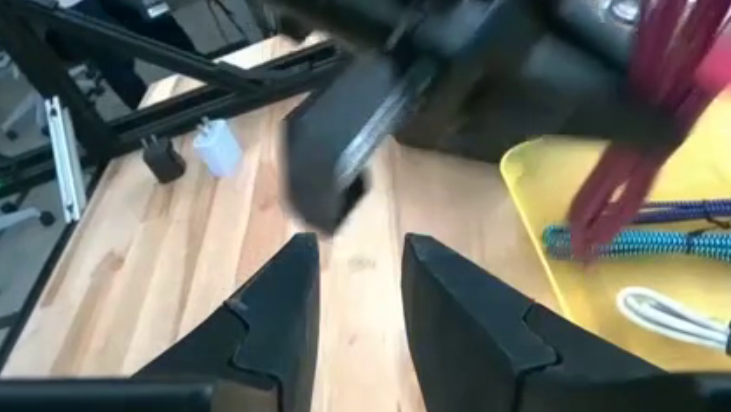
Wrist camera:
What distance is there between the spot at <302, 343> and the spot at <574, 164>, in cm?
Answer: 33.8 cm
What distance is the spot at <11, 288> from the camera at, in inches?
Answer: 98.3 in
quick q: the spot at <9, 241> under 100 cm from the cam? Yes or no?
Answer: No
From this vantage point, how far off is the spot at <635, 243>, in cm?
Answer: 35.0 cm
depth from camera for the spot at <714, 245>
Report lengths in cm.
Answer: 31.8 cm
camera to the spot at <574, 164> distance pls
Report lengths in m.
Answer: 0.377 m
